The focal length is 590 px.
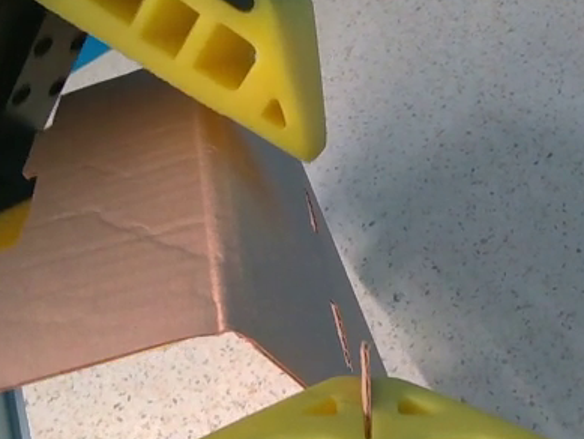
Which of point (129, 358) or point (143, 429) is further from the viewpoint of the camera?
point (129, 358)

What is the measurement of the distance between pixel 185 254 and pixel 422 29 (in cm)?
47.9

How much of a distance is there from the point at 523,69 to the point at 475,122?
6.4cm

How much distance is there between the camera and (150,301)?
102 millimetres

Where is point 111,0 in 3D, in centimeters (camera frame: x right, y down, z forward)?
(-3.4, -4.1, 11.2)

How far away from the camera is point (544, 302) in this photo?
366 millimetres

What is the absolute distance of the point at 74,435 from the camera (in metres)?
0.449

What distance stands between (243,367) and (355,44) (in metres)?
0.312

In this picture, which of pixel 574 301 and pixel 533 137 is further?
pixel 533 137

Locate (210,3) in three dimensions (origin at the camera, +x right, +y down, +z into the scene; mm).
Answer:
(-15, -40, 109)

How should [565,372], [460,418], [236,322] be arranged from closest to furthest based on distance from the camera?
1. [460,418]
2. [236,322]
3. [565,372]

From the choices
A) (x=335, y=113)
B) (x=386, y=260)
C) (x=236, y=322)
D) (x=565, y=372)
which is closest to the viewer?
(x=236, y=322)

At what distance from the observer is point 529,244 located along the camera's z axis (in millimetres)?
389

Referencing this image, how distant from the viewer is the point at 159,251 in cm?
10.9

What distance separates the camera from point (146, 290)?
0.340 ft

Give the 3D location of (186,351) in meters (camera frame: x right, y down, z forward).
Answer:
(-0.076, 0.096, 0.449)

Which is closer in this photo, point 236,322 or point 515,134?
point 236,322

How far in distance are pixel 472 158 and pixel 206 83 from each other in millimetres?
358

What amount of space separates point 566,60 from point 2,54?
0.430m

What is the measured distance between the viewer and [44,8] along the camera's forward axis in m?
0.151

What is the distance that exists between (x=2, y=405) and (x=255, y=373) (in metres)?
0.215

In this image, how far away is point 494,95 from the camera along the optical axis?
0.461 m

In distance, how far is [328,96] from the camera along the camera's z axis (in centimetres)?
52.8
